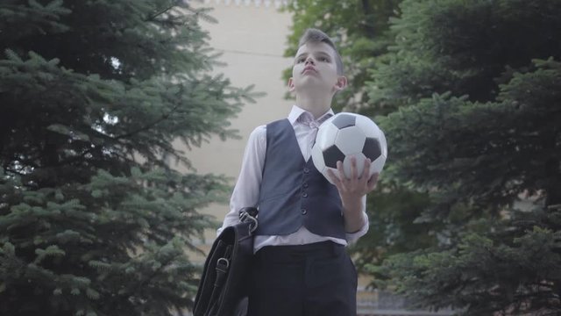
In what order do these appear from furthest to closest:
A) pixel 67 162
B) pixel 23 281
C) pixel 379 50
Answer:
pixel 379 50, pixel 67 162, pixel 23 281

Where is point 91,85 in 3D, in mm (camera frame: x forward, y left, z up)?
(5949, 1646, 630)

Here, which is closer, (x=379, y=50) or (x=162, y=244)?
(x=162, y=244)

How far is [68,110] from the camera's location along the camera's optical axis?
20.6 feet

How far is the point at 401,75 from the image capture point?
7.56 m

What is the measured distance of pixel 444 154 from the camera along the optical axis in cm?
734

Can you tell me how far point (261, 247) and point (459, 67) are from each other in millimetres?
5549

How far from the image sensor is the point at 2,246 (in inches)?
215

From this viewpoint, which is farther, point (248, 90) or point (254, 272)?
point (248, 90)

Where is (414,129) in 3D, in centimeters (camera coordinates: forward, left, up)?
(712, -139, 30)

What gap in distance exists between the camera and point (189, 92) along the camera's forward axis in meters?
6.43

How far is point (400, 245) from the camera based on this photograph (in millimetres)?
10359

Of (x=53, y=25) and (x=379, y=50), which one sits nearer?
(x=53, y=25)

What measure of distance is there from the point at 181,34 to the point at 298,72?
417 cm

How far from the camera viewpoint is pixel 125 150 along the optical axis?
22.2 ft

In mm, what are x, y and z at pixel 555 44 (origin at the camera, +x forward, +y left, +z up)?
(7371, -2966, 1225)

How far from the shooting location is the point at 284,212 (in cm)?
272

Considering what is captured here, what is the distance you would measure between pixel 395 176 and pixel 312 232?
5.12 metres

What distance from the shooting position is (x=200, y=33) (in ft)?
23.0

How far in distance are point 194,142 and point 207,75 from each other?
716mm

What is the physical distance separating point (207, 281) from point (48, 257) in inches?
129

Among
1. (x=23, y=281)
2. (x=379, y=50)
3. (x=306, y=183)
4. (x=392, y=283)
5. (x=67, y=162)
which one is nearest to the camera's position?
(x=306, y=183)

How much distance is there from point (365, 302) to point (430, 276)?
8509 millimetres
